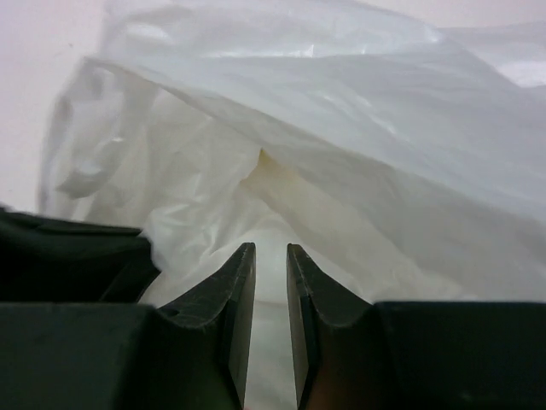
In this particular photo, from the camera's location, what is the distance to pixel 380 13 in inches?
11.32

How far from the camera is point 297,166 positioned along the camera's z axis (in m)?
0.24

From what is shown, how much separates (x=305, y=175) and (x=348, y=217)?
0.04m

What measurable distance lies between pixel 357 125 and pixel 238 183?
3.66 inches

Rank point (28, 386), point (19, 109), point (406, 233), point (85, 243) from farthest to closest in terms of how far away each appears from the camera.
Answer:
point (19, 109) > point (406, 233) > point (85, 243) > point (28, 386)

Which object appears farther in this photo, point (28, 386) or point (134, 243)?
point (134, 243)

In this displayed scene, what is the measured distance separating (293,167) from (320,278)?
0.15m

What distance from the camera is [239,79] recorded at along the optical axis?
269 millimetres

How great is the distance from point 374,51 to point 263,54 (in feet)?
0.29

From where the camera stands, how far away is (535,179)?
0.684 feet

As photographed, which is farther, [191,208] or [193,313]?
[191,208]

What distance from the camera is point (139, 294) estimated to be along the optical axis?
0.18 meters

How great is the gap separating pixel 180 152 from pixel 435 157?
0.18m

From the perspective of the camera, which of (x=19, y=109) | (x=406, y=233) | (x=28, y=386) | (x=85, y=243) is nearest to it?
(x=28, y=386)

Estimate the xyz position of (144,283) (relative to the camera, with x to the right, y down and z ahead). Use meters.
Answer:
(-0.068, 0.043, 0.182)

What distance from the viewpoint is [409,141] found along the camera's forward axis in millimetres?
231

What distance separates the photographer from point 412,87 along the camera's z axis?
24.4 centimetres

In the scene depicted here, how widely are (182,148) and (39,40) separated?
23.1 cm

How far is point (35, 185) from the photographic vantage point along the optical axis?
0.30 meters

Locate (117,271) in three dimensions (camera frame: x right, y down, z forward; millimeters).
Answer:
(-74, 33, 161)

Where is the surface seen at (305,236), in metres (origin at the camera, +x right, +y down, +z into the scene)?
(0.024, 0.022, 0.226)

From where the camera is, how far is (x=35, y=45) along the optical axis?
34.4 centimetres

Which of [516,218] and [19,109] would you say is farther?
[19,109]
